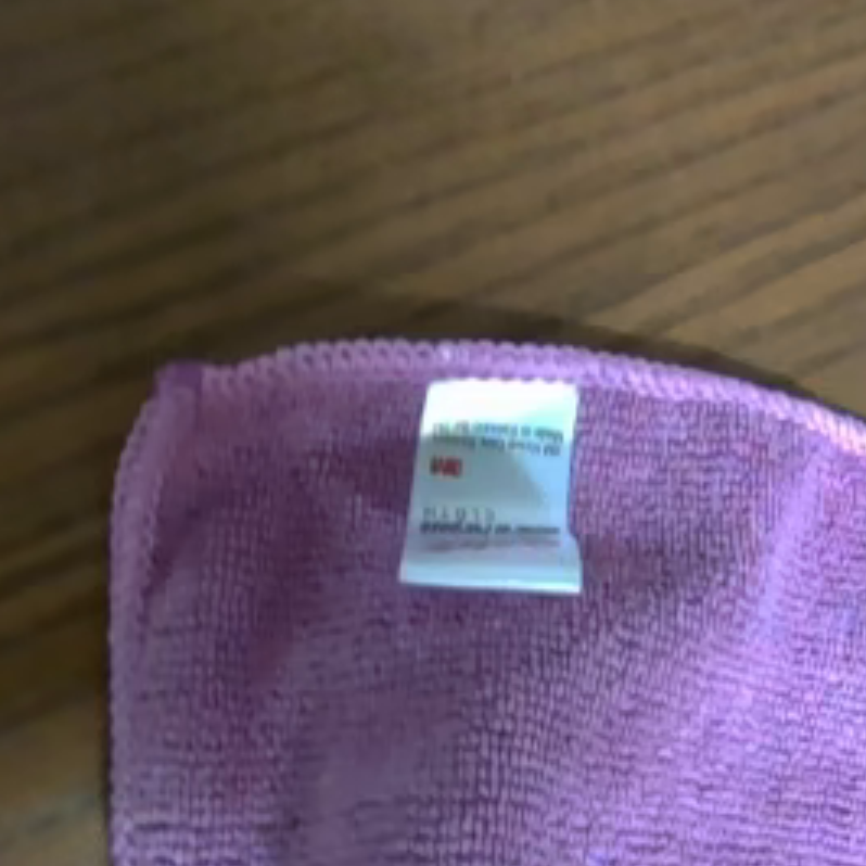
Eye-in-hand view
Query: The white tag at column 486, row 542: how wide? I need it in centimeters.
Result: 2.0
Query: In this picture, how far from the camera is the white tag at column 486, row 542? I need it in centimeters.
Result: 13.6
